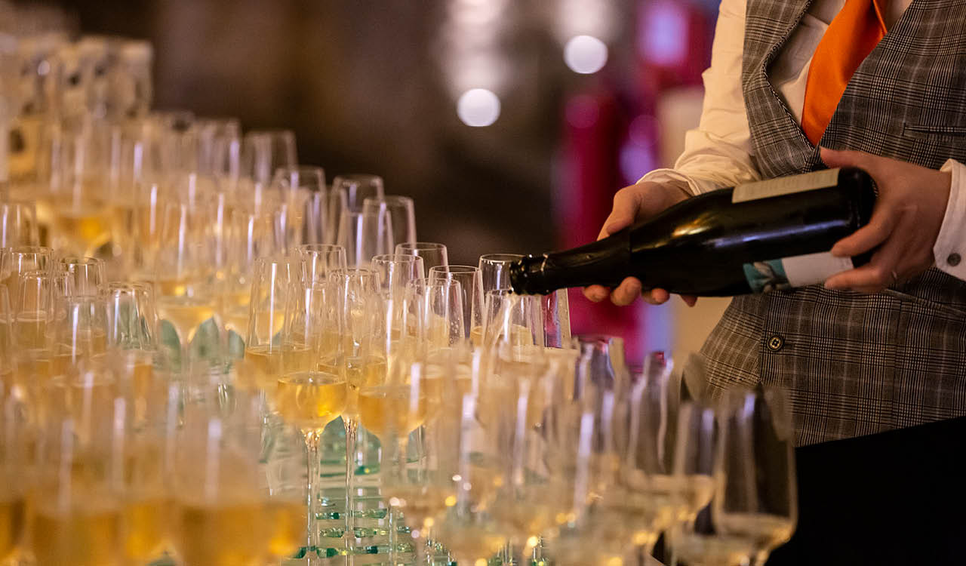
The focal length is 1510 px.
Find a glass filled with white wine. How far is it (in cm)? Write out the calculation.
Location: (313, 378)
Edges: (311, 552), (313, 285)
Size in pixels = √((313 − 311)² + (552 − 285)²) = 267 px
True size ≈ 21.0 cm
Distance from the camera = focal length × true size / size in pixels = 1510 × 21.0 / 267 = 118.8 cm
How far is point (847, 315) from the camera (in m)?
1.370
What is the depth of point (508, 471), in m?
1.006
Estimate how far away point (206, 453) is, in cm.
98.1
